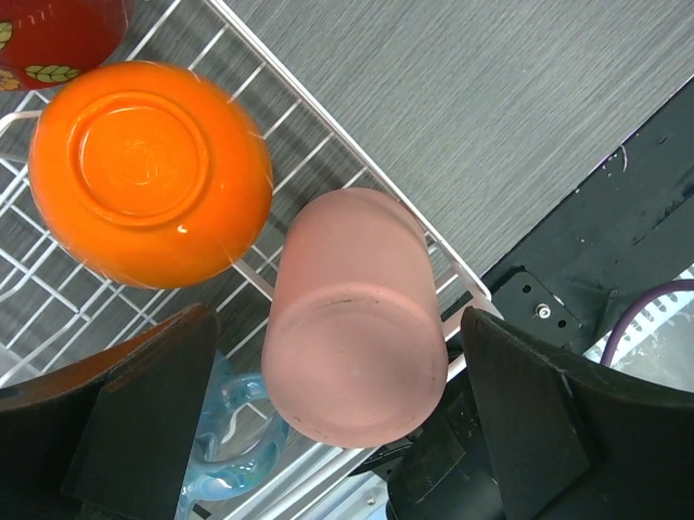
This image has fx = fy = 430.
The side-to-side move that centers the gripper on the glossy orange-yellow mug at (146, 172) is 8.0 cm left.
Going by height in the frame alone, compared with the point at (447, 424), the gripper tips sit higher.
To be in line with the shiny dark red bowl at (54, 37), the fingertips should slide 11.8 cm left.
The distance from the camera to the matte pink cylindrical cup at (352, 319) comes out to 12.8 cm.
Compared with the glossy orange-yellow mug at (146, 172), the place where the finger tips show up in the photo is lower.
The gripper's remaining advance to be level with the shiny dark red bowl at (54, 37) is 10.3 cm.
